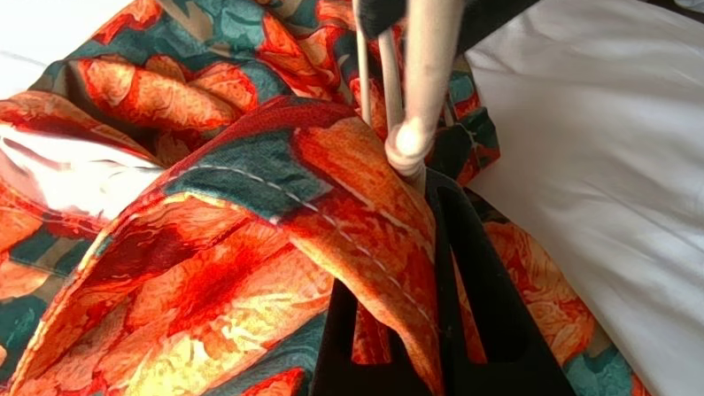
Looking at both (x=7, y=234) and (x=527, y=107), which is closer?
(x=7, y=234)

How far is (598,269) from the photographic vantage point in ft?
0.94

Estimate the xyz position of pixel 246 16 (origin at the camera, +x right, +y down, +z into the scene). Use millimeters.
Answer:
(-55, -95, 306)

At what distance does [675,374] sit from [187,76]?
27.8 cm

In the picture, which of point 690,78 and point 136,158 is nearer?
point 136,158

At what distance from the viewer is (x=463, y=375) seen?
0.08 meters

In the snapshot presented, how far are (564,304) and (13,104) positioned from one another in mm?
256

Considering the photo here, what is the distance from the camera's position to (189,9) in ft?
0.99

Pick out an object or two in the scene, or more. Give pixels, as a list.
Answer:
- shirt (186, 243)
- cream hanger (421, 22)

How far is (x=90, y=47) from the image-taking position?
0.28 meters

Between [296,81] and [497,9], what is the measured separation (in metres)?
0.18

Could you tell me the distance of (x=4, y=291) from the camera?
23.6 centimetres

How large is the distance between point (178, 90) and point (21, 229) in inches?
3.68

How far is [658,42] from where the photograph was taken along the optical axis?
0.37m

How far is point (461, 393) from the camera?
0.07 metres

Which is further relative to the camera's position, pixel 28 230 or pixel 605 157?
pixel 605 157

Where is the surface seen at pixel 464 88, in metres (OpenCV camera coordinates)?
(0.062, -0.060, 0.317)

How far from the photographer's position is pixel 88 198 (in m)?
0.24
